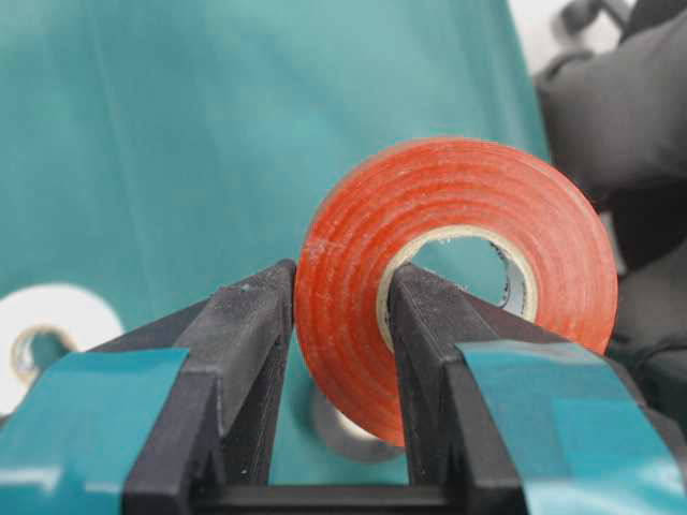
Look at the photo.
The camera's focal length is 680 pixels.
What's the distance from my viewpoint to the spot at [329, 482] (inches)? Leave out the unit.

15.8

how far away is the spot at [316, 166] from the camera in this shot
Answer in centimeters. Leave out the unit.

39.2

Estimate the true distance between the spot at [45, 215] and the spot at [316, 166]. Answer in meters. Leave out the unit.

0.155

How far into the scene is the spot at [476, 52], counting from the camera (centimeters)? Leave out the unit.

39.5

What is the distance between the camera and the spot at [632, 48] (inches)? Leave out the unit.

24.6

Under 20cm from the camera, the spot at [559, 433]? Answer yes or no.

Yes

